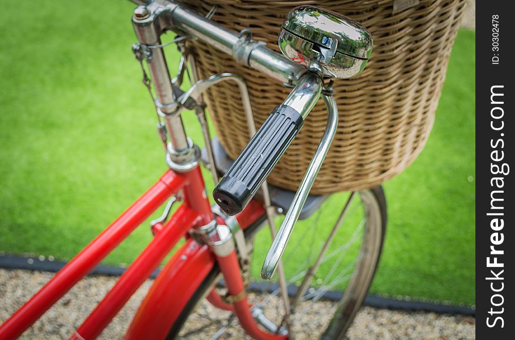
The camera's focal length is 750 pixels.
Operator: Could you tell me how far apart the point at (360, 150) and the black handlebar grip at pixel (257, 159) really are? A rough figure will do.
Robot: About 245 millimetres.
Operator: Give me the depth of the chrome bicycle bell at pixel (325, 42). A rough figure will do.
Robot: About 559 millimetres.
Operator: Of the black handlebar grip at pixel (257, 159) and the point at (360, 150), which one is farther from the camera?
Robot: The point at (360, 150).
